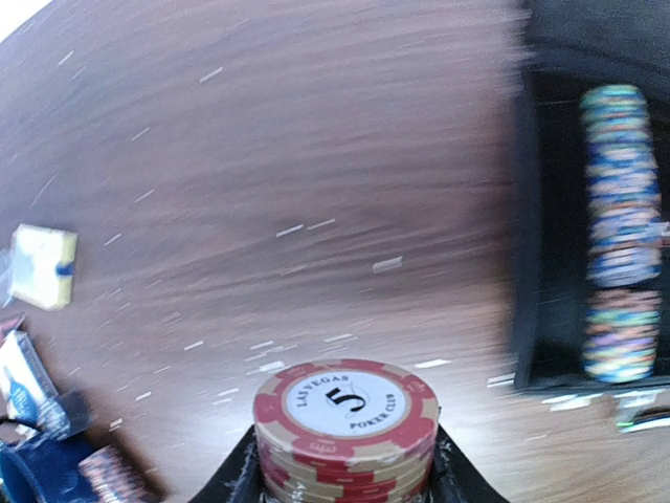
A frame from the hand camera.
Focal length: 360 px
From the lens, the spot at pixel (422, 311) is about 21.3 cm away.
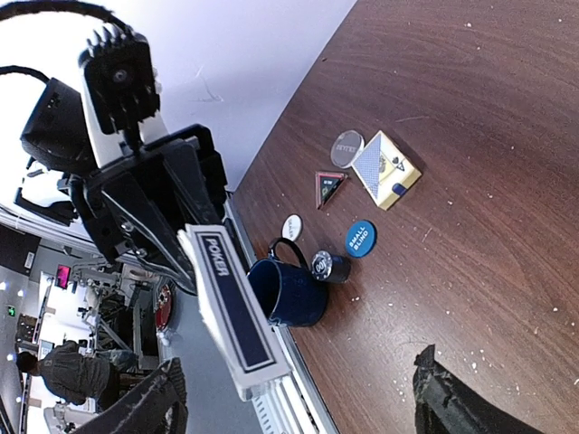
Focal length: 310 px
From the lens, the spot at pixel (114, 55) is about 11.2 cm away.
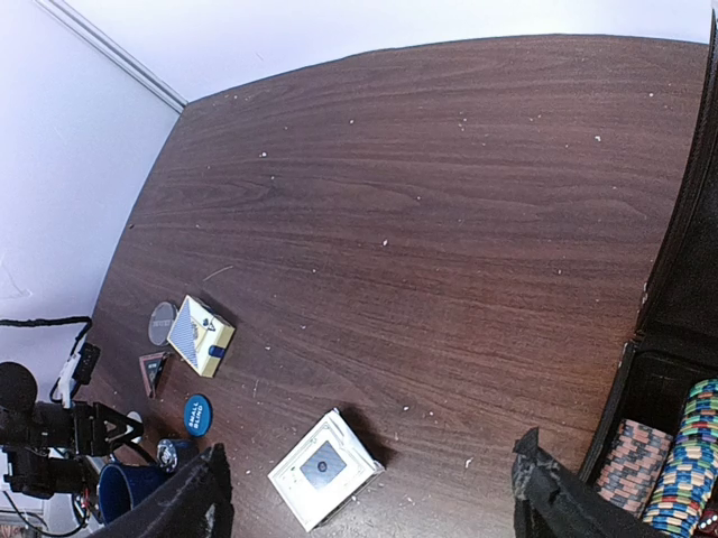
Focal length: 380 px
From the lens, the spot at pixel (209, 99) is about 68.0 cm away.
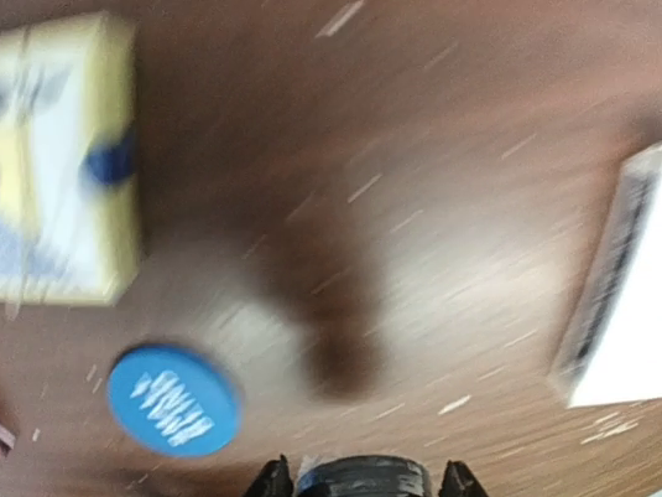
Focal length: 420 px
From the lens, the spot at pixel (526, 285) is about 12.6 cm away.
